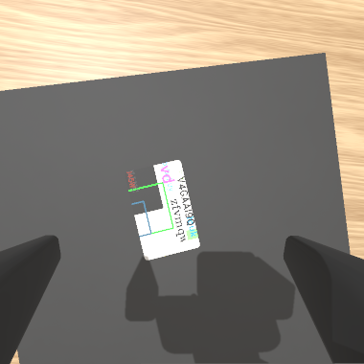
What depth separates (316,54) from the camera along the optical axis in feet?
0.862

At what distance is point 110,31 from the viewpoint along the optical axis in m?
0.243

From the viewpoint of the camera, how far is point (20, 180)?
0.778 feet

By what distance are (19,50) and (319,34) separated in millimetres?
283

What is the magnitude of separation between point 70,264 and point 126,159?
111mm

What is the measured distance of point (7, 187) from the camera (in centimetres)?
23.6

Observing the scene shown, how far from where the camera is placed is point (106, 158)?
0.245 meters

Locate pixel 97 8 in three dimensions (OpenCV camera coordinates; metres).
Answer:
(-0.078, -0.158, 0.241)

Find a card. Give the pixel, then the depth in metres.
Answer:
(162, 209), 0.250 metres

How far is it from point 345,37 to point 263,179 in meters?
0.162

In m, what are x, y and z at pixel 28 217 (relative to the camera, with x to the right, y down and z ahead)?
(-0.140, 0.033, 0.239)

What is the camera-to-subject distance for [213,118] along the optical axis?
10.00 inches

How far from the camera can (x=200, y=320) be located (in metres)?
0.257

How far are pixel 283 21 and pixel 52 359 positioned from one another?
0.388 meters

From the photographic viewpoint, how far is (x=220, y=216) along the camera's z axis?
0.842ft
